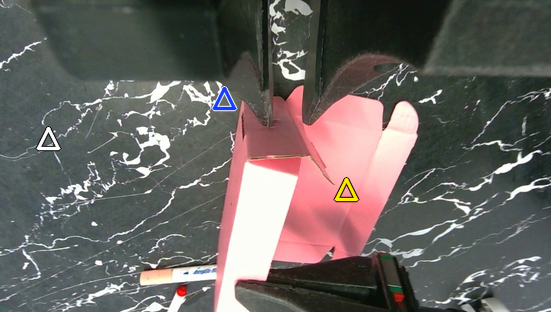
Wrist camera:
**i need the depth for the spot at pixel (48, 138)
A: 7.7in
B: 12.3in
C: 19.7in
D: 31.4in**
A

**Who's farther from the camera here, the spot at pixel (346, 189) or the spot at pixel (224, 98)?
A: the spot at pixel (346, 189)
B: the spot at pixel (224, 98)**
A

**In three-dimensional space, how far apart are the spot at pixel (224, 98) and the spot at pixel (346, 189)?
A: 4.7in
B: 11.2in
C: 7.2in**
A

